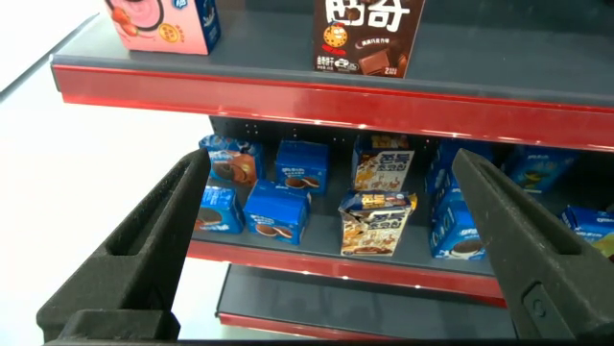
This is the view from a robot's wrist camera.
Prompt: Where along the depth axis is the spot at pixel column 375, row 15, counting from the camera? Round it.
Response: 26 centimeters

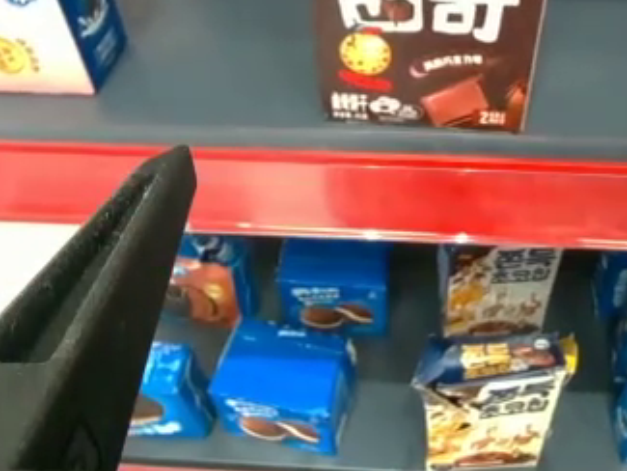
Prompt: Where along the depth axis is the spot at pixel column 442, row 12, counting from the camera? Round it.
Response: 23 centimeters

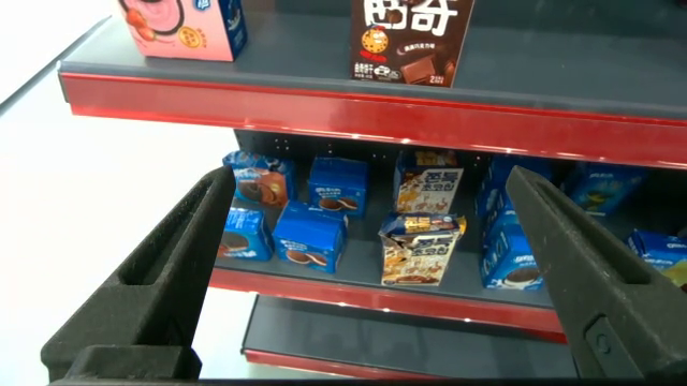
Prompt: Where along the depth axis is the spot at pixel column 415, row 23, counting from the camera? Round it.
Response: 26 centimeters

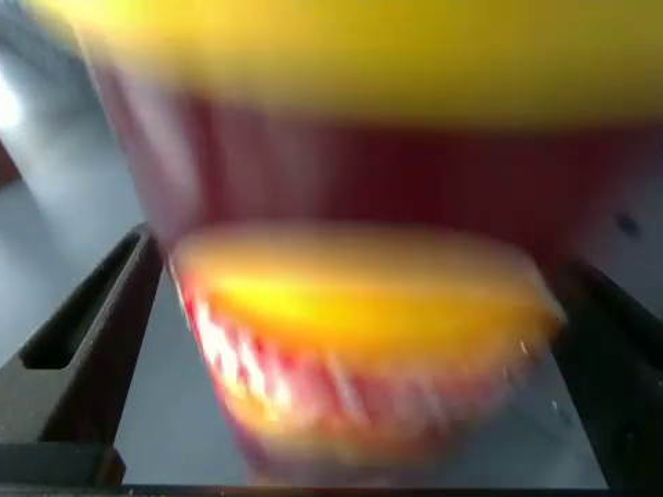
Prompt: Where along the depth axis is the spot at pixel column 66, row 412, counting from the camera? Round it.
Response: 7 centimeters

